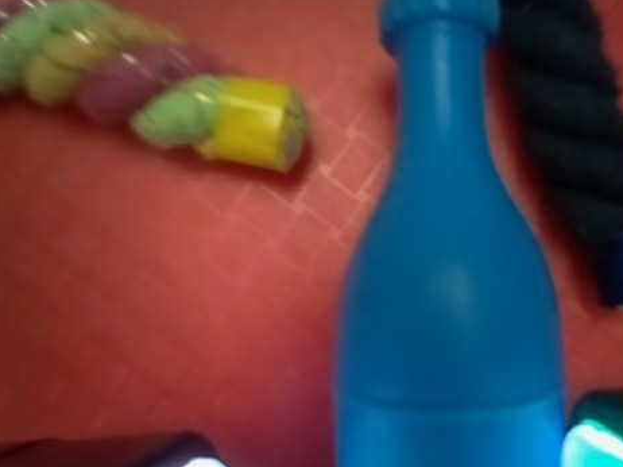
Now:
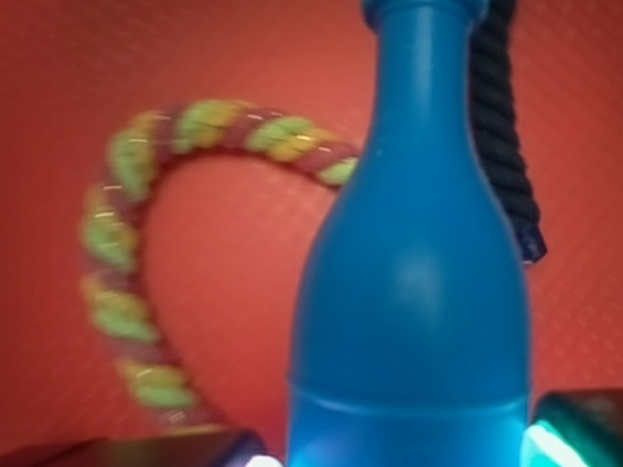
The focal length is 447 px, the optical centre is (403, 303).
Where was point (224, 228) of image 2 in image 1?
out of view
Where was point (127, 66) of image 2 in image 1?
out of view
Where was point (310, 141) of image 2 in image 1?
[85, 38]
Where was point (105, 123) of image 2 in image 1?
out of view
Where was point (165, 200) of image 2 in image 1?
out of view
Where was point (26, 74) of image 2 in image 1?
out of view
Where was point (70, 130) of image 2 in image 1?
out of view
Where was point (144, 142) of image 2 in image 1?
out of view
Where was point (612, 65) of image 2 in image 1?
out of view
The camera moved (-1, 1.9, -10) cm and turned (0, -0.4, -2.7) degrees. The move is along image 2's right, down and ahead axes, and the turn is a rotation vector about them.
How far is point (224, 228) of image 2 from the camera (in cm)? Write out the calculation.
Same point in image 1: out of view, so can't triangulate
Depth by eye ≈ 17.3 cm
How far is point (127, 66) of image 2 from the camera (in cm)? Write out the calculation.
Same point in image 1: out of view, so can't triangulate
Depth by eye ≈ 16.7 cm
